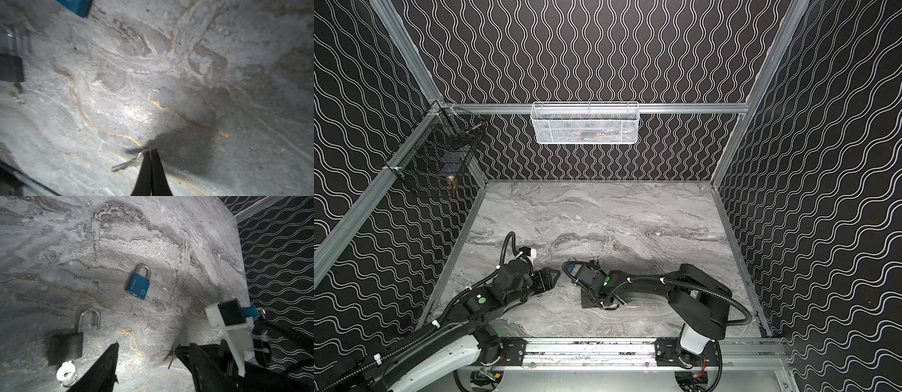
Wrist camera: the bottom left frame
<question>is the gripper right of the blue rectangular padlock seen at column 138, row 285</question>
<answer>yes</answer>
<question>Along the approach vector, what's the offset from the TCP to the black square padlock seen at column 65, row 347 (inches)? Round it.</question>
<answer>1 inch forward.</answer>
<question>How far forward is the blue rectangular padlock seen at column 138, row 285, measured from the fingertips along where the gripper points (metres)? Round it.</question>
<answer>0.11 metres in the pointing direction.</answer>
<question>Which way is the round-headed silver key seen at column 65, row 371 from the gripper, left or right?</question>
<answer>Pretty sure it's left.</answer>
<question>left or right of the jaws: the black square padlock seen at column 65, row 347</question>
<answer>I'm going with left.</answer>
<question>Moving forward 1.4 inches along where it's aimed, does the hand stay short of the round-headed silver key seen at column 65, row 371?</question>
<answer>no</answer>
